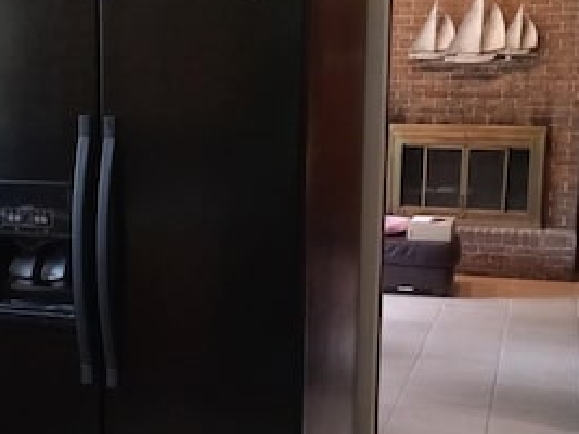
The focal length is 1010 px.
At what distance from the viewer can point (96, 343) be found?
8.31 ft

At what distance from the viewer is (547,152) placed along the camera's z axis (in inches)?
314

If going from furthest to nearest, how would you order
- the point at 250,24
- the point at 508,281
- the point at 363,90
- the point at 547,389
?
the point at 508,281 > the point at 547,389 > the point at 363,90 > the point at 250,24

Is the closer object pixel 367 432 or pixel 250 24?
pixel 250 24

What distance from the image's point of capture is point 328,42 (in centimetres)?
255

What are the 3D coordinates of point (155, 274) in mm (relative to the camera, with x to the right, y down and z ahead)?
(-335, 143, 2506)

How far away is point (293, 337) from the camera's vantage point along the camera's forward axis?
8.07 ft

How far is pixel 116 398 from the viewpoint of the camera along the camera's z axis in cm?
257

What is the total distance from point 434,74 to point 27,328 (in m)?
6.00

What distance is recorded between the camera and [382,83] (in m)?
3.17

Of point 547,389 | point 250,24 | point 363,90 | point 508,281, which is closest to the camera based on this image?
point 250,24

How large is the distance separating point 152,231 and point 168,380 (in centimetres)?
38

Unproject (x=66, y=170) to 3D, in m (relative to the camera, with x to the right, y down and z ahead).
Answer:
(-0.57, -0.12, 2.53)

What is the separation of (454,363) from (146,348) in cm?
327

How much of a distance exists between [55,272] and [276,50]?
32.1 inches

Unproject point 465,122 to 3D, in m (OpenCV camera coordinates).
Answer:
(1.33, -0.72, 8.15)

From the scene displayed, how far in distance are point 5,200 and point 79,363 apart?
468 mm

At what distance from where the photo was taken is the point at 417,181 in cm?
824

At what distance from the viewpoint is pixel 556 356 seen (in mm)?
5757

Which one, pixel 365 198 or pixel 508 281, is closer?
pixel 365 198

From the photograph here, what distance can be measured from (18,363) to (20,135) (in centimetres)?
61

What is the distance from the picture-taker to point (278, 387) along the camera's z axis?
2.48 meters
